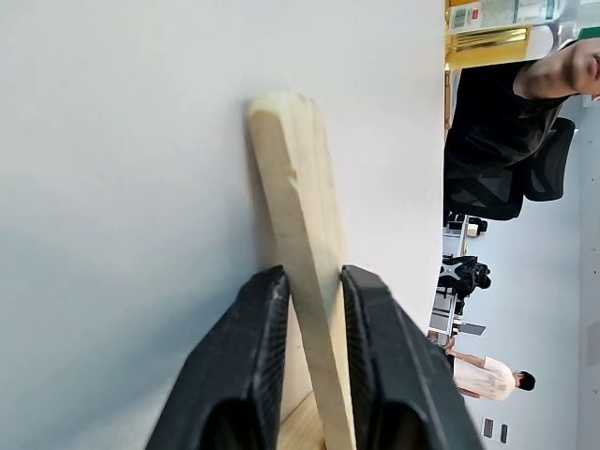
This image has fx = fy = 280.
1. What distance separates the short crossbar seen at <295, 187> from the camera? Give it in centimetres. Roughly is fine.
8 centimetres.
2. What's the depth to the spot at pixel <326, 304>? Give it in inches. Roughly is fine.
4 inches.
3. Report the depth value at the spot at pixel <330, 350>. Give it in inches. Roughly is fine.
4 inches.
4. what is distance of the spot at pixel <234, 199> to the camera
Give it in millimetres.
80 millimetres.
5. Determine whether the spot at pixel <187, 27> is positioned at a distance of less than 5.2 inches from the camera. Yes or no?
Yes.
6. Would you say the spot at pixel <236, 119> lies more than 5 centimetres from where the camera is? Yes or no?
Yes.
